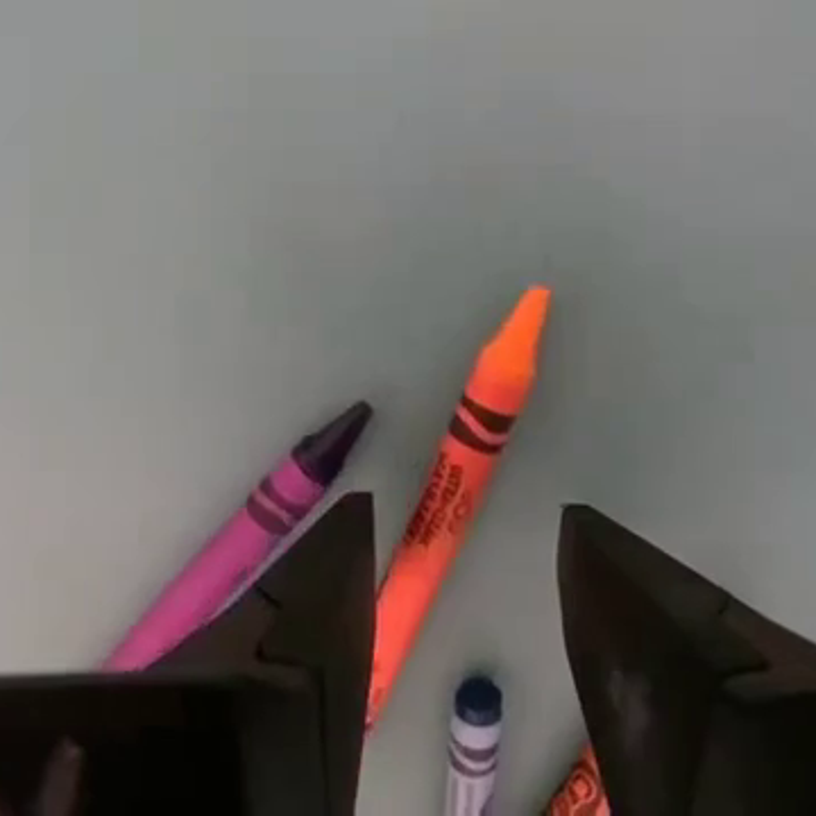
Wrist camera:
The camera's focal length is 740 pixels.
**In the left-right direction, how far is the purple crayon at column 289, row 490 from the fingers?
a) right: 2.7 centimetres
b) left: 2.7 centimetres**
b)

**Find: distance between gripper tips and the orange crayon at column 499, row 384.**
2.5 centimetres.

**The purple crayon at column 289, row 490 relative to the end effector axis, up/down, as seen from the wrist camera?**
Up: 0.8 centimetres.

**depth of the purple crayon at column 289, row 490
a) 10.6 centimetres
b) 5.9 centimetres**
a)

